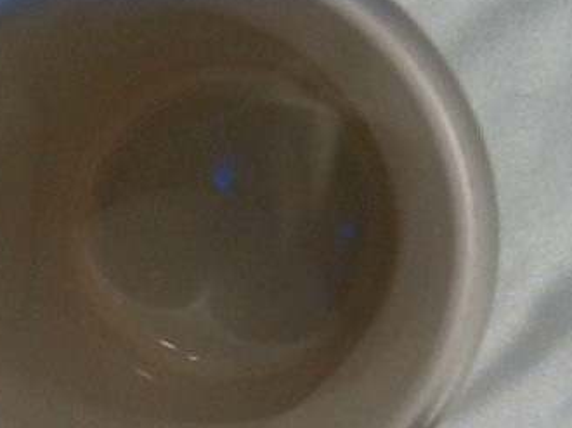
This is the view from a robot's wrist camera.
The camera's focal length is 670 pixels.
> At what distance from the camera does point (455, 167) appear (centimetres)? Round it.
10 centimetres
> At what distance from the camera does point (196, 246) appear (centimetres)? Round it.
18 centimetres
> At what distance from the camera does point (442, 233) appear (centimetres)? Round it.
11 centimetres
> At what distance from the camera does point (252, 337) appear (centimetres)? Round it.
18 centimetres
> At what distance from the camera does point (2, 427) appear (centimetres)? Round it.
11 centimetres
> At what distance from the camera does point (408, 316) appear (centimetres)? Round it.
12 centimetres
